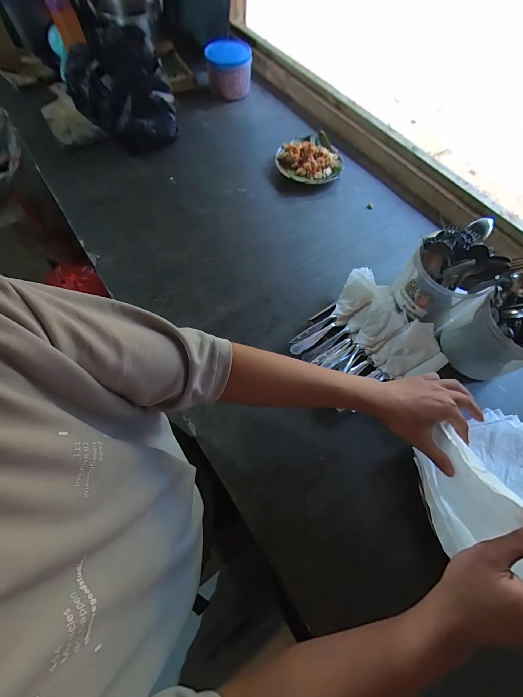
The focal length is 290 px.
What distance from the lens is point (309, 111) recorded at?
0.95 metres

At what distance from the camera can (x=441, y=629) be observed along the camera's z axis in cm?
24.5

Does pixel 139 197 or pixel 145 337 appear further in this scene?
pixel 139 197

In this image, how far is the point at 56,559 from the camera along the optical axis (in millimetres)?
200

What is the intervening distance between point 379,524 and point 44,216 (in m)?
1.86

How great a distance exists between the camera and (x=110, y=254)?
676 millimetres

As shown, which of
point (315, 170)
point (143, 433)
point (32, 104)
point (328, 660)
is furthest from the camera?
point (32, 104)

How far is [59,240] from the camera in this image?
1.52 metres

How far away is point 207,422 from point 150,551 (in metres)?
0.23

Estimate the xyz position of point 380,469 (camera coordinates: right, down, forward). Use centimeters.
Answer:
(19.9, 20.2, 48.2)

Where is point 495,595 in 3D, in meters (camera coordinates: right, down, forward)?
(0.192, 0.202, 0.235)

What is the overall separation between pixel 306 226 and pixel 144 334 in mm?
558

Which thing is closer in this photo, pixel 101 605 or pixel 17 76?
pixel 101 605

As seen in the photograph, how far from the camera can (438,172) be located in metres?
0.71

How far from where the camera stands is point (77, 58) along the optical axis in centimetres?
70.2

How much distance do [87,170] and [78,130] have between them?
0.16 meters

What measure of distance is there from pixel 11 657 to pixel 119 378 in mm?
182

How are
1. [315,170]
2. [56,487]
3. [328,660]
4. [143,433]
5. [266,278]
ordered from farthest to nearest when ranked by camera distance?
1. [315,170]
2. [266,278]
3. [143,433]
4. [328,660]
5. [56,487]

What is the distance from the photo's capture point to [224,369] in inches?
13.68

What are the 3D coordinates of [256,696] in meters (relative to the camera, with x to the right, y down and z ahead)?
(-0.004, 0.314, 0.260)

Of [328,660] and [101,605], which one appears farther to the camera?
[328,660]

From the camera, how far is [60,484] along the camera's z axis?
21.4 centimetres

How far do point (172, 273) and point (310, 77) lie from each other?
76.4 cm
